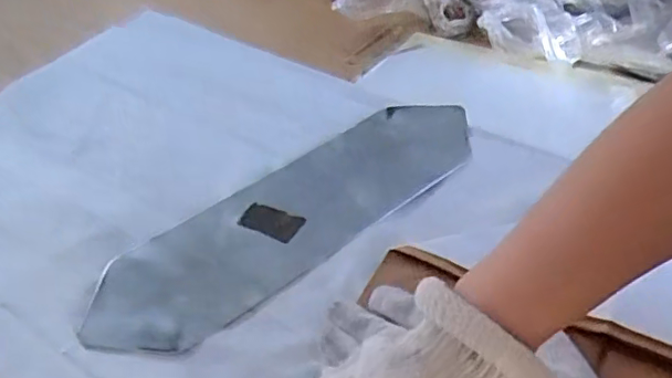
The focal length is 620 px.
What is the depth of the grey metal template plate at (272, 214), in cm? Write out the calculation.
Edges: (80, 343), (467, 128)
True size ~ 32.7 cm
Size in pixels = sqrt((467 - 80)**2 + (343 - 128)**2) = 443 px
Distance from the camera = focal length * true size / size in pixels = 620 * 32.7 / 443 = 45.8 cm
